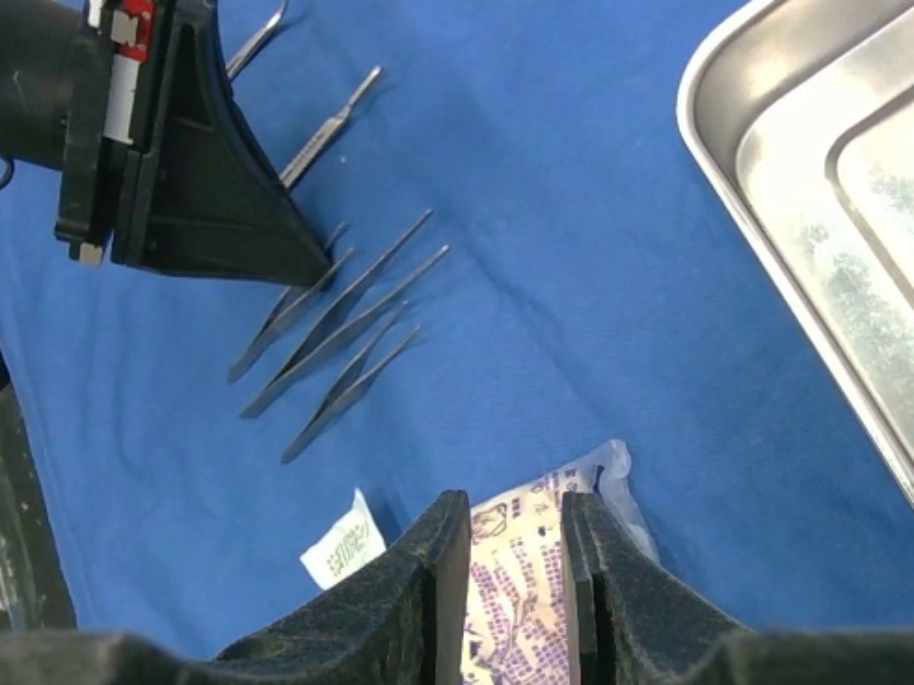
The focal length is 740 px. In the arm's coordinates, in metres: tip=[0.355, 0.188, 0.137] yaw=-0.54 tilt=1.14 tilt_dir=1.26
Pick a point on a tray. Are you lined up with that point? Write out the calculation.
Tray: pixel (849, 108)
Going straight down, the gripper lands at: (672, 528)
Gap right in the picture ≈ 0.070 m
Gap up in the picture ≈ 0.138 m
Picture right, in the arm's axes = (cos(yaw), sin(yaw)) = (cos(-0.54), sin(-0.54)) = (0.858, -0.514)
Picture up, in the arm's axes = (-sin(yaw), cos(yaw)) = (0.514, 0.858)
Move = gap right × picture right + gap up × picture up = 0.070 × (0.858, -0.514) + 0.138 × (0.514, 0.858) = (0.131, 0.082) m
Target = tip + move = (0.355, 0.188) + (0.131, 0.082) = (0.486, 0.270) m
Distance to move = √(0.131² + 0.082²) = 0.155 m
Lined up (within 0.02 m)? 0.155 ≥ 0.02, so no
